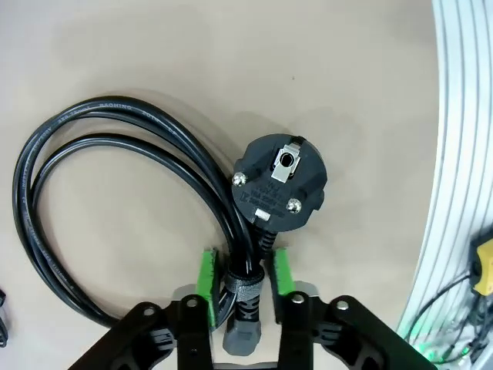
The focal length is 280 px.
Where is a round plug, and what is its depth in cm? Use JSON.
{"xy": [281, 183], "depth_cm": 10.2}
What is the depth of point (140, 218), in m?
0.146
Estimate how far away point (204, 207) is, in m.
0.144
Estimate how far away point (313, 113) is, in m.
0.127
